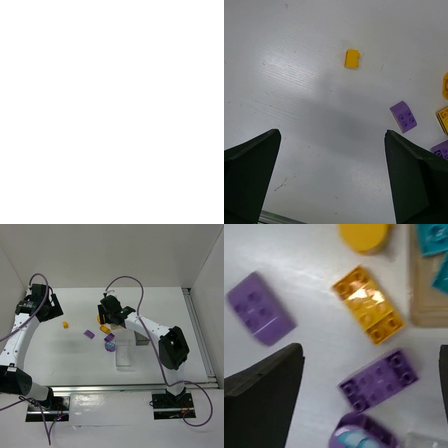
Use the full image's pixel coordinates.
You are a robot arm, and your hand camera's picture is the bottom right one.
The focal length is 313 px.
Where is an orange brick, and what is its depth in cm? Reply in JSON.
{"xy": [368, 304], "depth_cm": 25.8}
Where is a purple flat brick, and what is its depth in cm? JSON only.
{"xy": [378, 379], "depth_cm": 26.0}
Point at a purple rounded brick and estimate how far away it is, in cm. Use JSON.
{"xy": [260, 307], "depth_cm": 26.2}
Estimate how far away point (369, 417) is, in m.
0.281
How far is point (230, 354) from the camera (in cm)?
28.8
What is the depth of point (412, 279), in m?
0.272
